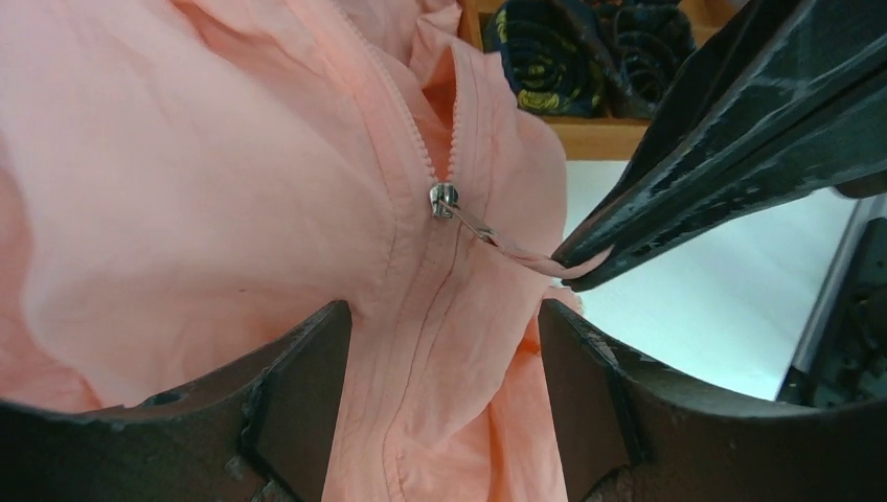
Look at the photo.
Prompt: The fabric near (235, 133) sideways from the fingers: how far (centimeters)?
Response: 6.2 centimeters left.

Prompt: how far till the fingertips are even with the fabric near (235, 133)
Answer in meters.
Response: 0.033 meters.

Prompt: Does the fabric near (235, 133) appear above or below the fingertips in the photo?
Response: Above.

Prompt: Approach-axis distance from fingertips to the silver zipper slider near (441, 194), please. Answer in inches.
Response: 1.1 inches.

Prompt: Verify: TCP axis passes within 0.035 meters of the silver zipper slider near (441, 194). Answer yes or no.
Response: Yes.

